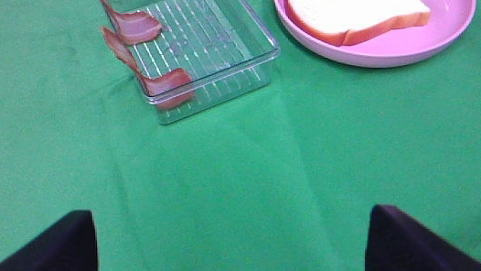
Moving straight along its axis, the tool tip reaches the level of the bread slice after 38.5 centimeters.
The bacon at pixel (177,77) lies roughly 34.7 centimeters from the fingertips.
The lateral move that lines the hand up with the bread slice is 12.8 centimeters to the right.
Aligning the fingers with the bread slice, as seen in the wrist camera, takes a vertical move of 1.8 centimeters up.
